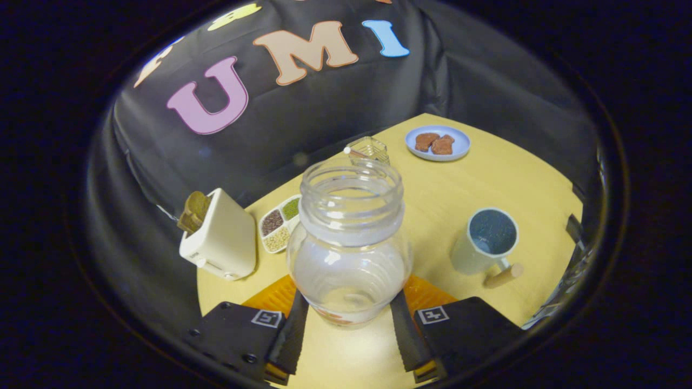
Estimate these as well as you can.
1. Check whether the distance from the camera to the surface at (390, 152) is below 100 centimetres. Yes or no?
yes
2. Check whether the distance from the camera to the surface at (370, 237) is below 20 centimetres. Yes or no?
yes
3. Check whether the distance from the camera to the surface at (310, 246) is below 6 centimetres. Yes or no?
no
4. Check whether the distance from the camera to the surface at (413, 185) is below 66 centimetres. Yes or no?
yes
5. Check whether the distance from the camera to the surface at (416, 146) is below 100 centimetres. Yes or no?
yes
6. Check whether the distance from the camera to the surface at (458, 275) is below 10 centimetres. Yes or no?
no
